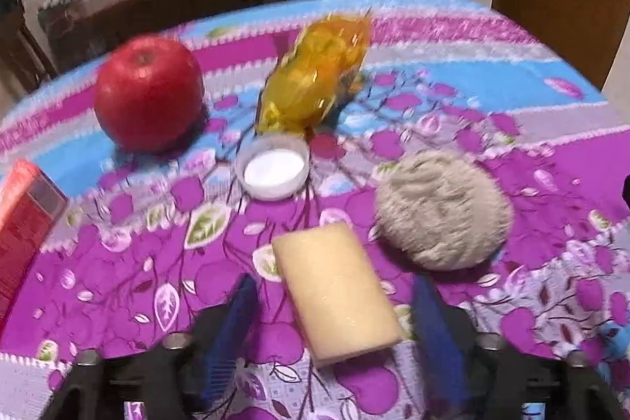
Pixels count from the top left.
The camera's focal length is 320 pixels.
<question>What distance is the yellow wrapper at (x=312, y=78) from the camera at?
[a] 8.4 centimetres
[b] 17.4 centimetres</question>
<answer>[b]</answer>
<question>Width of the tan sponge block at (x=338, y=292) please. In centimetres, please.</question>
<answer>3.0 centimetres</answer>
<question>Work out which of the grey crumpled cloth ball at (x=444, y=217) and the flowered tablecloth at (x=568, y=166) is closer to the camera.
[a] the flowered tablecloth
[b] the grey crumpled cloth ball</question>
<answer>[b]</answer>
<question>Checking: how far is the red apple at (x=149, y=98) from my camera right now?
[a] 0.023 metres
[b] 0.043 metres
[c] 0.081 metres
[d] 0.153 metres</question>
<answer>[d]</answer>
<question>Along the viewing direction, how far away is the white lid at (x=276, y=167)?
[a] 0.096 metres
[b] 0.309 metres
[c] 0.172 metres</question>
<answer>[c]</answer>
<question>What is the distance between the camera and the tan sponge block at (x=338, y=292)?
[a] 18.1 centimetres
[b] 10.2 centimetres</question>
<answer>[b]</answer>
